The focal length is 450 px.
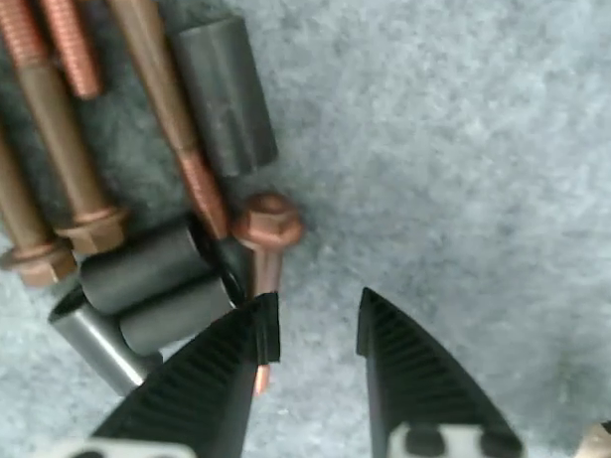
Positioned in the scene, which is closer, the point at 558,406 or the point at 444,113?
the point at 444,113

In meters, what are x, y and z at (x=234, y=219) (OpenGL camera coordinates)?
(-0.020, 0.003, -0.129)

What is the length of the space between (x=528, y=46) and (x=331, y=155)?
60 millimetres

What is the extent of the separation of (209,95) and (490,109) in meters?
0.08

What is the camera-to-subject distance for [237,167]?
0.11m

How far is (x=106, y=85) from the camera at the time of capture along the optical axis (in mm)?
114

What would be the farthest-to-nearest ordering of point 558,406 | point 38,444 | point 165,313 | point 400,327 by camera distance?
point 558,406 → point 38,444 → point 165,313 → point 400,327

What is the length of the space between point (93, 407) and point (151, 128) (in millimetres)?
108

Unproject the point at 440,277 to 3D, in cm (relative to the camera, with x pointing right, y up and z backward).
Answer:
(4.6, -1.7, -15.3)

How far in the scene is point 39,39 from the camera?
0.10m

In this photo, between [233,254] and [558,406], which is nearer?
[233,254]

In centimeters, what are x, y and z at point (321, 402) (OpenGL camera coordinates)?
(0.6, -6.8, -17.4)

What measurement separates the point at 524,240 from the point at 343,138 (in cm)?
7.2

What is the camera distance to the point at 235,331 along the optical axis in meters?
0.11

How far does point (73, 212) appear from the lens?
0.12 metres

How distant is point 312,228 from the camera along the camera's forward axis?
0.457ft

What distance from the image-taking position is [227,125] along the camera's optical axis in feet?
0.35

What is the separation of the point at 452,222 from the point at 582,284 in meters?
0.06

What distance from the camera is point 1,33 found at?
0.325ft

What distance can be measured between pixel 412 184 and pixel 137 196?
0.266 ft

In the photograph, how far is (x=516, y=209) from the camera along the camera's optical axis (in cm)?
14.4

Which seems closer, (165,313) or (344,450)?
(165,313)

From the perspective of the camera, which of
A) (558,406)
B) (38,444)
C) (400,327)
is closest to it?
(400,327)
